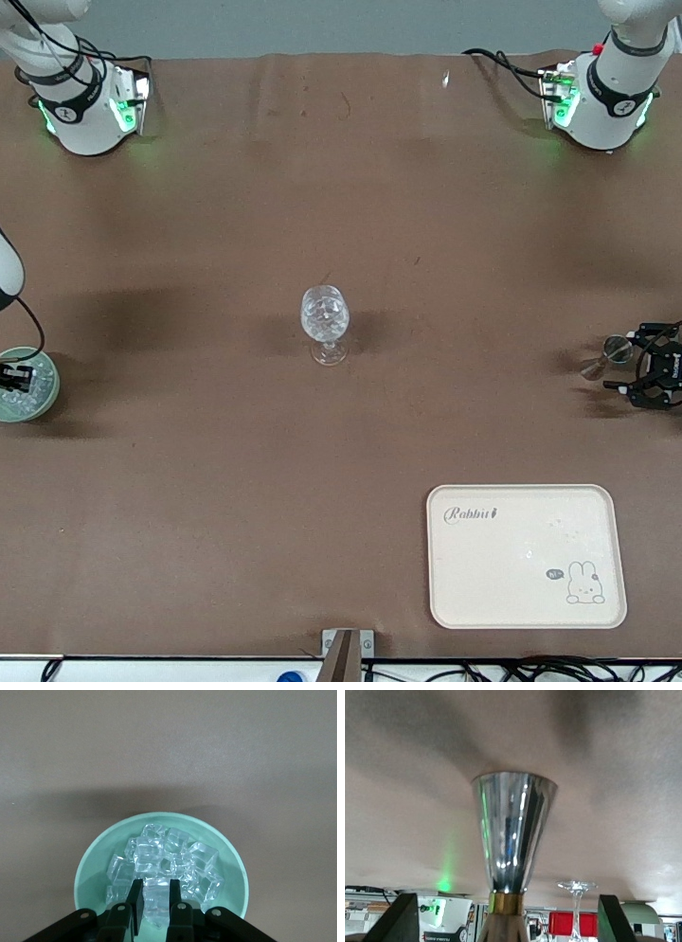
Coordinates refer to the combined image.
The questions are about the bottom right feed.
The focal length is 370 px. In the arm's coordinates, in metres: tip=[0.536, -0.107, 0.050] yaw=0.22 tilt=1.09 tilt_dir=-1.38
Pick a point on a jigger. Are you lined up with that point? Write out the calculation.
Jigger: pixel (513, 826)
Going straight down, the gripper lands at: (514, 796)
Offset right in the picture ≈ 0.003 m
Offset up in the picture ≈ 0.021 m (measured in the arm's xy plane; from this camera angle, the point appears below the landing spot)
Picture right, in the arm's axes = (cos(yaw), sin(yaw)) = (cos(0.22), sin(0.22)) = (0.976, 0.218)
Picture up, in the arm's axes = (-sin(yaw), cos(yaw)) = (-0.218, 0.976)
Move = offset right * picture right + offset up * picture up = 0.003 * (0.976, 0.218) + 0.021 * (-0.218, 0.976) = (-0.002, 0.021) m
New position = tip + move = (0.536, -0.107) + (-0.002, 0.021) = (0.534, -0.086) m
Length of the move = sqrt((-0.002)^2 + 0.021^2) = 0.021 m
Lined up (within 0.02 m)? 0.021 >= 0.02, so no
